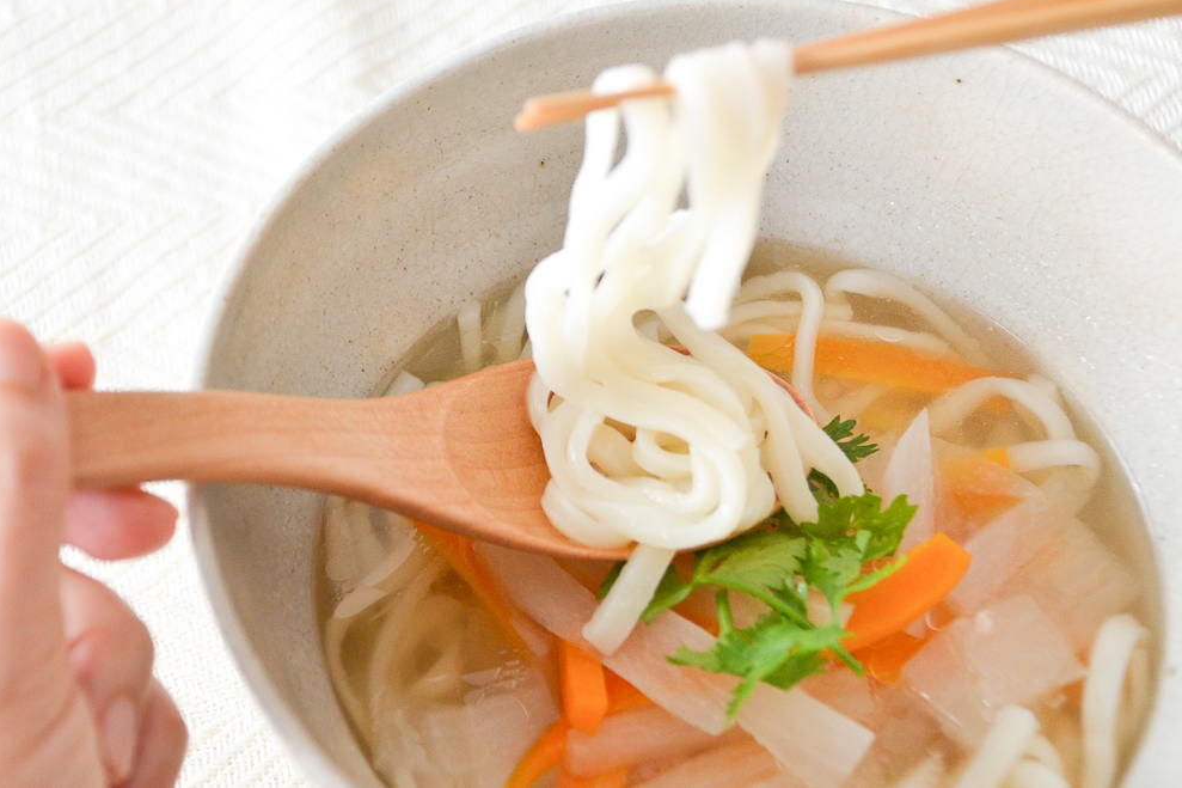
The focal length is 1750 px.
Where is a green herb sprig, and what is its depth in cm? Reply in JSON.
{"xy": [789, 580], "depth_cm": 27.9}
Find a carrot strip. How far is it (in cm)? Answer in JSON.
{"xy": [867, 364], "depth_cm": 33.3}
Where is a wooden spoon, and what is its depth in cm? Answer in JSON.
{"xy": [209, 438], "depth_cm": 25.1}
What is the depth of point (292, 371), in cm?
29.4
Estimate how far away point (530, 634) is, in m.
0.303
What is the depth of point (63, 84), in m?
0.378
